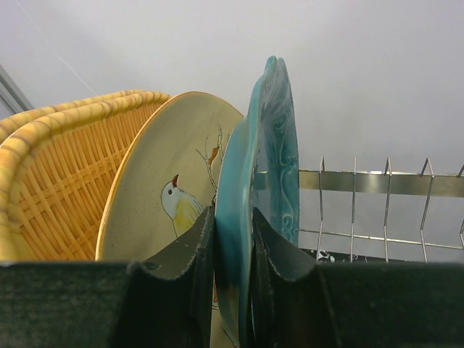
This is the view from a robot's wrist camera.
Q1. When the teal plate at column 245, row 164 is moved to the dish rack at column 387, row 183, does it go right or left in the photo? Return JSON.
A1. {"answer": "right"}

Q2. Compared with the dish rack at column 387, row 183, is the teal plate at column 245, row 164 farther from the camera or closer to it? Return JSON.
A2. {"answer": "closer"}

